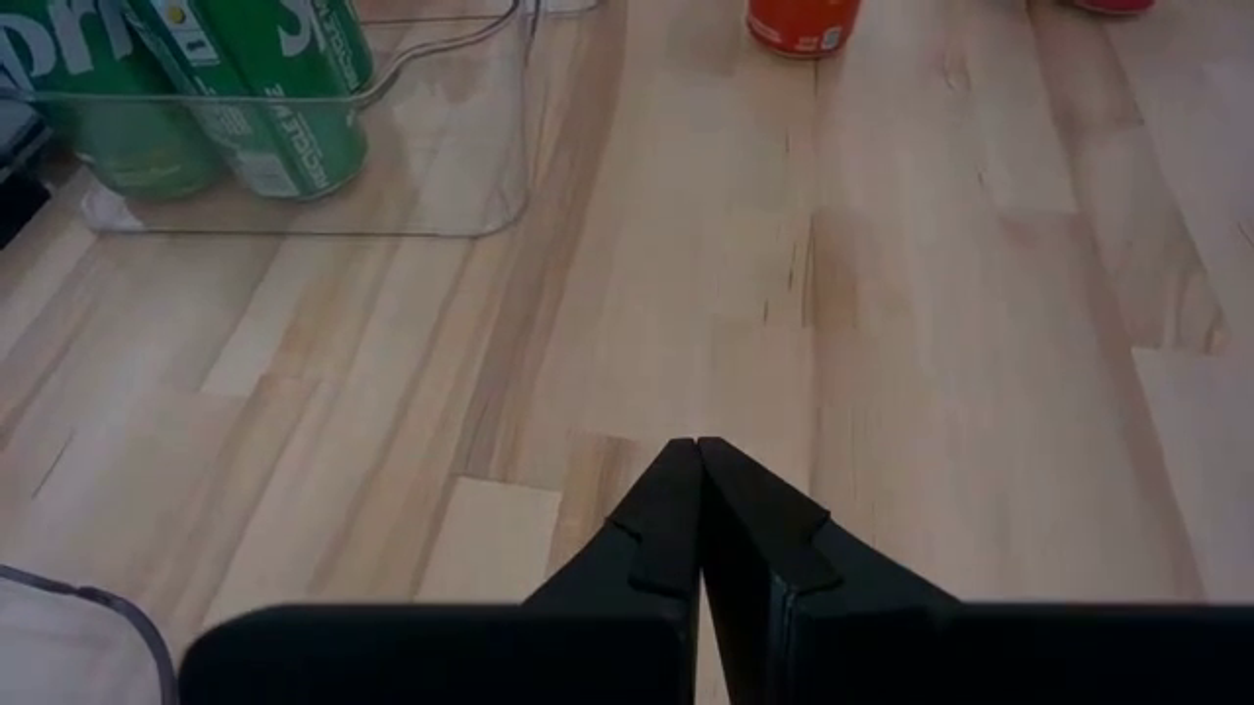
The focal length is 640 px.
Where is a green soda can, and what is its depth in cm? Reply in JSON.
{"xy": [71, 51], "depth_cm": 24.3}
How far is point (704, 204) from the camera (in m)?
0.32
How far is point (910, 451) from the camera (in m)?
0.25
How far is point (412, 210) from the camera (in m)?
0.32
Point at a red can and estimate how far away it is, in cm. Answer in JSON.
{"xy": [804, 28], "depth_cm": 36.9}
